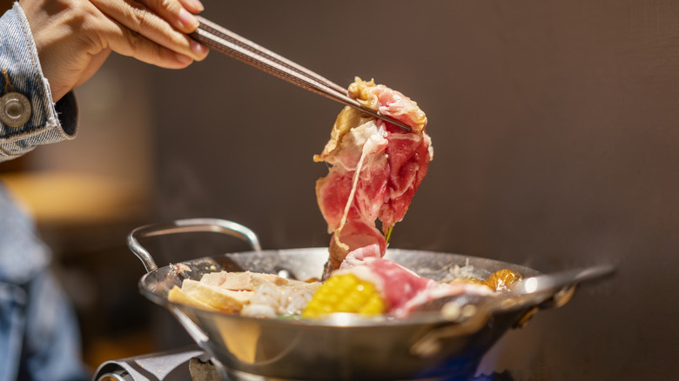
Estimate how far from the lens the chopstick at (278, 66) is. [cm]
37.7
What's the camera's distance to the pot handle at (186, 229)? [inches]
17.5
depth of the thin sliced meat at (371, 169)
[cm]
40.2
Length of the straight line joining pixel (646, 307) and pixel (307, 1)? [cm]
35.5
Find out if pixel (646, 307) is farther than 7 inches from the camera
yes
